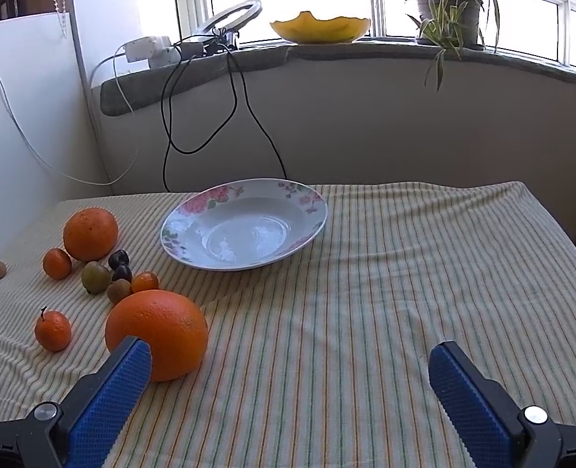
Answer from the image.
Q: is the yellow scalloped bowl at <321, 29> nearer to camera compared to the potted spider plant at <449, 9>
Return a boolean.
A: False
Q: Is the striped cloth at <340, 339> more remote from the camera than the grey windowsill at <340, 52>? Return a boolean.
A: False
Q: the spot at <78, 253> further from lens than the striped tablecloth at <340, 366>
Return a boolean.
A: True
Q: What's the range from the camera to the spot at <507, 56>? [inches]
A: 18.1 inches
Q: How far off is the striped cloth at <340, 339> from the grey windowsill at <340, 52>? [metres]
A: 0.481 metres
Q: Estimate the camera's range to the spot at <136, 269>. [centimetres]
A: 33.7 centimetres
